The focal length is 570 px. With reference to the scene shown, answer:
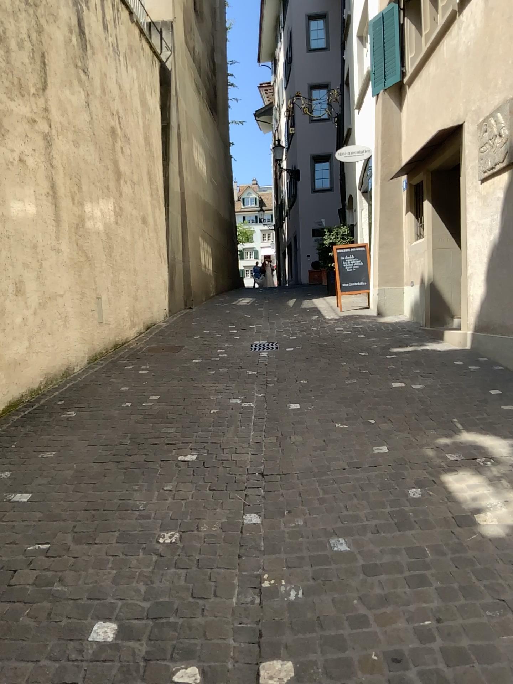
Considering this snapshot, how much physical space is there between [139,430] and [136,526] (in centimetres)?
141

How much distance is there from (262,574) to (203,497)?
0.80 metres

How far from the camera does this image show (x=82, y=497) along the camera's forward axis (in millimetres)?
3184

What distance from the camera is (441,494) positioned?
304cm

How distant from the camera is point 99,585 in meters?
2.40

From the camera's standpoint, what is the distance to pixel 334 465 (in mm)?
3533

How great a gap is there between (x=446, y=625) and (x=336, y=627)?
40 centimetres

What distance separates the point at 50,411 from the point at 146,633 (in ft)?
9.84

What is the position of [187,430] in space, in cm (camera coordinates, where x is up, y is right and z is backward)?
(-67, -52, -421)

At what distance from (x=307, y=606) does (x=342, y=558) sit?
356 mm

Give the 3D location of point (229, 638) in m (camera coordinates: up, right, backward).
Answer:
(-1.10, -0.10, -2.09)

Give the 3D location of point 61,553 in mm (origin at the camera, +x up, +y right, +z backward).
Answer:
(-993, -914, -2645)

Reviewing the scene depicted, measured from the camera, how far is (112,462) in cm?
365

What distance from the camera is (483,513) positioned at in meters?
2.82

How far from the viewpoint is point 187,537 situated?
9.06 ft

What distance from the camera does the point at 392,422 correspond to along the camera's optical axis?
4203 mm

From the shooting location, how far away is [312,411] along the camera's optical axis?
4.54 meters
